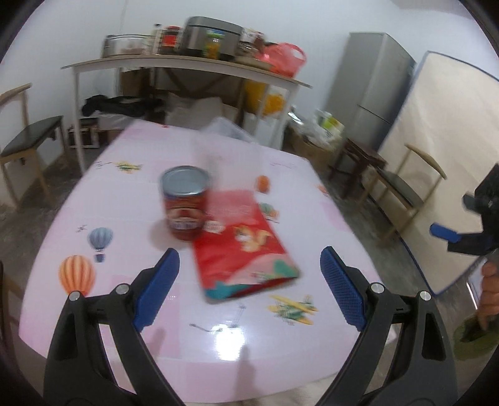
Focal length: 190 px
**What's the physical length of the tin can?**
4.2 inches

**How far is it from the tin can at pixel (184,203) over to the flat red snack bag at pixel (246,243)?**
4.9 inches

